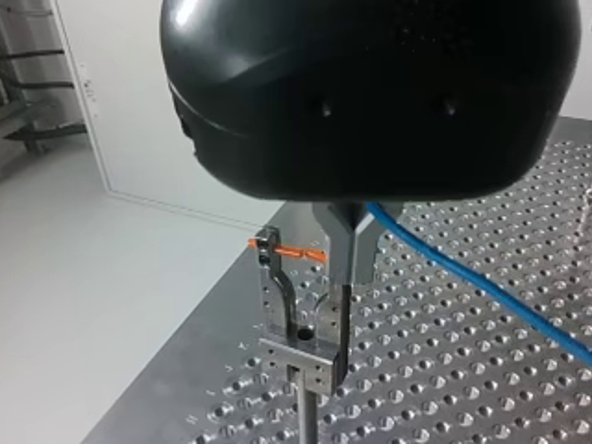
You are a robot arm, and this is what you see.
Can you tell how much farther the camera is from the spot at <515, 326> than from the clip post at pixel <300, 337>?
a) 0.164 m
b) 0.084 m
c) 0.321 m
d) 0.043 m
a
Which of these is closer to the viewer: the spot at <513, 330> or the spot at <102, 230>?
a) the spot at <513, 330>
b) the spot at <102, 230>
a
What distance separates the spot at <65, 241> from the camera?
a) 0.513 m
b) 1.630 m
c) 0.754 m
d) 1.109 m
b
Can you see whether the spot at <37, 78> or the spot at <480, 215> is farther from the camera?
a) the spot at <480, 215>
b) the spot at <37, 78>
b
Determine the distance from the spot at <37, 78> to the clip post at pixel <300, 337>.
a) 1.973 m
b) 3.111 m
a
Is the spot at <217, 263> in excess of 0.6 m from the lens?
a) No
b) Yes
b
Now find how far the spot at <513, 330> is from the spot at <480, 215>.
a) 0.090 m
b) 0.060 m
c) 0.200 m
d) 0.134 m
d
